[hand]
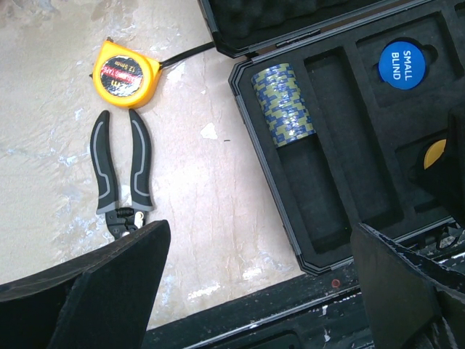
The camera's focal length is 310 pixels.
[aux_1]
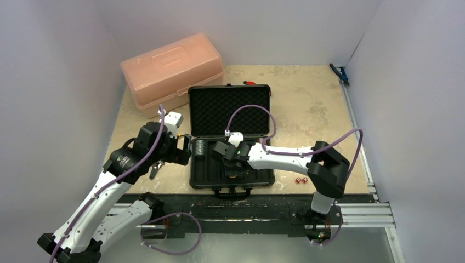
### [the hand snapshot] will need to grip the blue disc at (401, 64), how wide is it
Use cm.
I'd say 4.9 cm.

